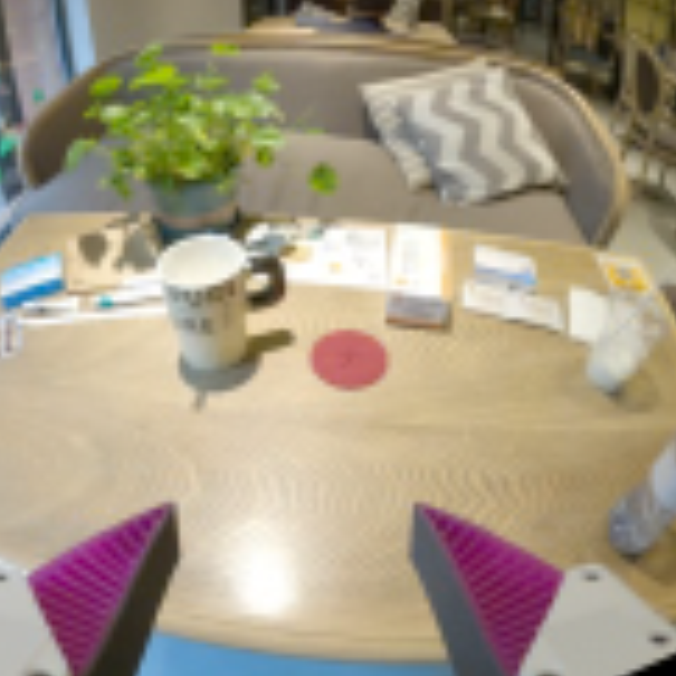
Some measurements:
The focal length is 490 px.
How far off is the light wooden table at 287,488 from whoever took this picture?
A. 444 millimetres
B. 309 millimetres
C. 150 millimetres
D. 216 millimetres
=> A.
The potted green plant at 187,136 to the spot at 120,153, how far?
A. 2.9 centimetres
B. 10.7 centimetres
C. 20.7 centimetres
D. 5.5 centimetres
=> B.
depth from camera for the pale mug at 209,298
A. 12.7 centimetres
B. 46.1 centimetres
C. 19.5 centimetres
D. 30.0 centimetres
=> B.
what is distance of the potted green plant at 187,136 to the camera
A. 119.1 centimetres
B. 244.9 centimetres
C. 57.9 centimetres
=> C.
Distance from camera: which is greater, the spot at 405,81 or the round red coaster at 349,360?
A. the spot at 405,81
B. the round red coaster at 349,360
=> A.
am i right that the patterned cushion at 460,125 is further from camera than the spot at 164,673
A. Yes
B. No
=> A.
